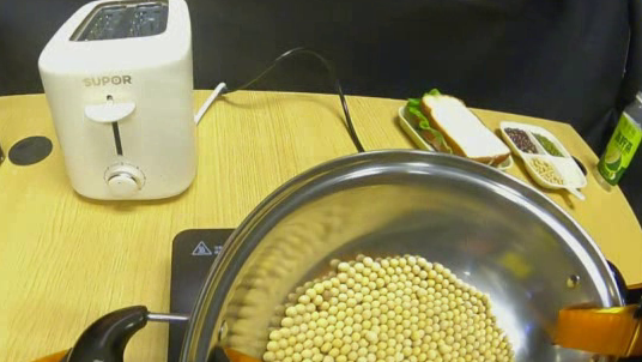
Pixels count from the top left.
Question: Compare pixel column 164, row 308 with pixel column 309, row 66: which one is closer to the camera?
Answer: Pixel column 164, row 308

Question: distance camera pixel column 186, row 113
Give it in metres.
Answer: 0.274 m

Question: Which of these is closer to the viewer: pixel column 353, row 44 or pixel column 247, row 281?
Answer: Pixel column 247, row 281

